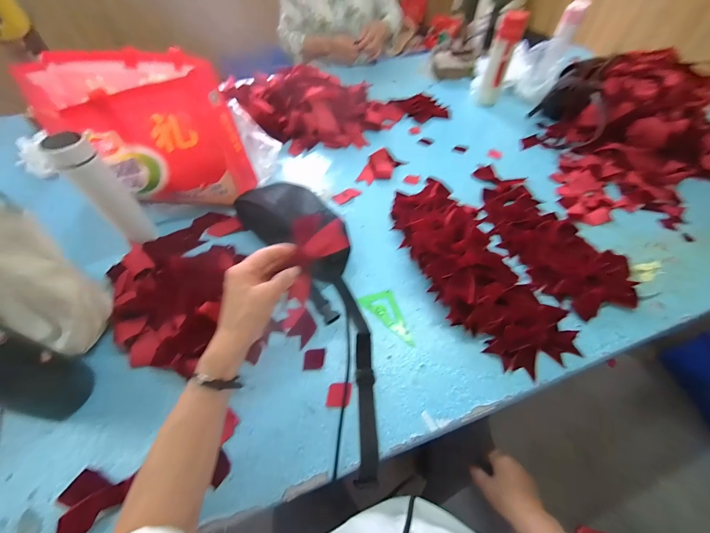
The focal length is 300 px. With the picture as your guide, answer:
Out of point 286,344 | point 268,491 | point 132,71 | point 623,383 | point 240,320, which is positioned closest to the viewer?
point 240,320

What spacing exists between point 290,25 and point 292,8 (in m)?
0.05

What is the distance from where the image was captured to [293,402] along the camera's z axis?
0.44 metres

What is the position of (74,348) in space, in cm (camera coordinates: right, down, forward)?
(-42.1, 12.2, 45.4)

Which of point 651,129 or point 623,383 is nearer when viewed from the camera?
point 651,129

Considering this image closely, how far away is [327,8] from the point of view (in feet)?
3.82

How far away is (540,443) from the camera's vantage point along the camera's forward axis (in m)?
1.16

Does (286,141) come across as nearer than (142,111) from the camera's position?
No

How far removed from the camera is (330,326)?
0.50 m

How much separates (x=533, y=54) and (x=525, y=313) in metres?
0.95

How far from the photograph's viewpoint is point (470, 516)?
49.2 centimetres

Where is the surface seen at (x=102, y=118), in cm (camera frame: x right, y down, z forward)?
(-41.1, -24.1, 49.1)

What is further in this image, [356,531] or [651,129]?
[651,129]

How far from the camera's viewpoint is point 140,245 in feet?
1.99

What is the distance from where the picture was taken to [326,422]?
416 millimetres

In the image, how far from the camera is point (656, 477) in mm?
1039

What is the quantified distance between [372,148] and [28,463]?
858 millimetres

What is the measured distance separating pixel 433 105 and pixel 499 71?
0.20 meters

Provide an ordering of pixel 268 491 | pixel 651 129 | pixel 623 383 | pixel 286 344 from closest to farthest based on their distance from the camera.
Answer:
pixel 268 491 < pixel 286 344 < pixel 651 129 < pixel 623 383

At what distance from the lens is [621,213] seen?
0.68 metres

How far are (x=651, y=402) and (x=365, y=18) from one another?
5.802 feet

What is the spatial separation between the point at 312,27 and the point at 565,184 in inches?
43.60

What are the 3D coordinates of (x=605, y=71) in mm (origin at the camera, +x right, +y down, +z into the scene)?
(645, -502, 779)
